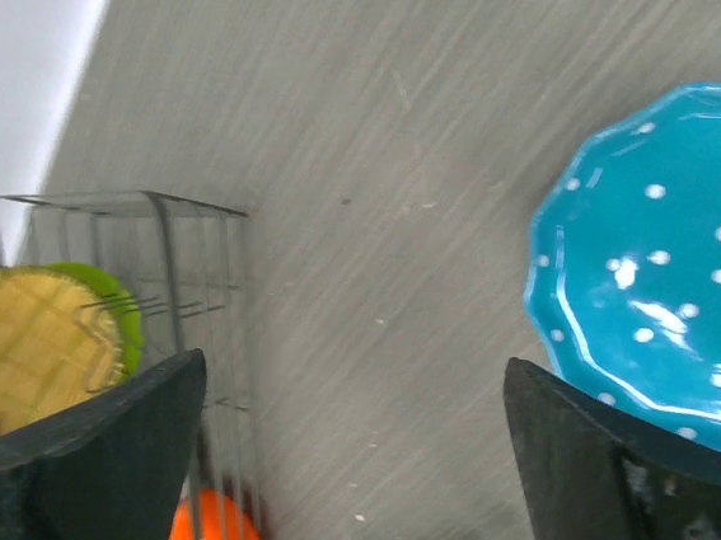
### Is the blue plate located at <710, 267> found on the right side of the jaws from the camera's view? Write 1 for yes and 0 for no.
1

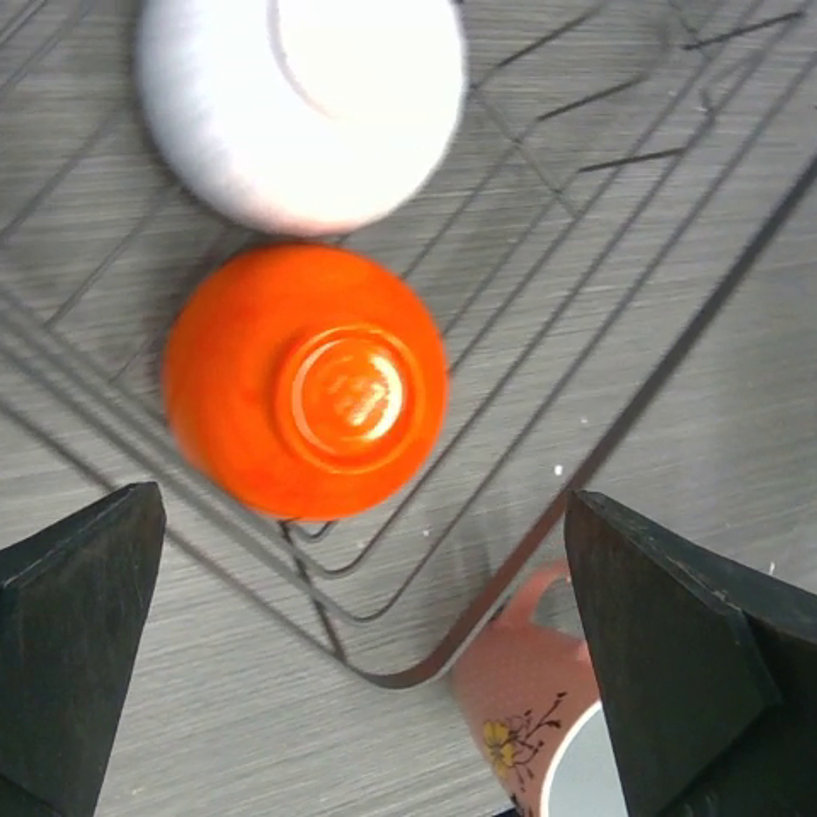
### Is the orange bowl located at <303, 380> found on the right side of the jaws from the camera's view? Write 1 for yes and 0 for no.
0

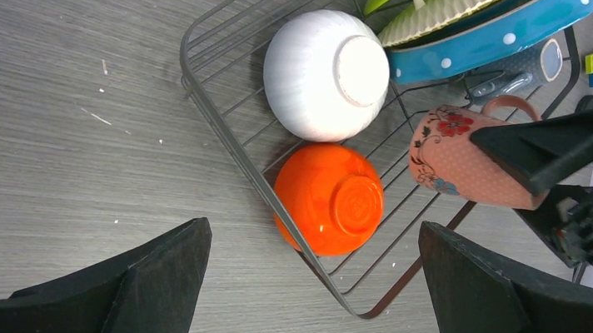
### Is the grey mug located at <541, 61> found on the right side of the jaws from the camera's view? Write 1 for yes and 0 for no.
1

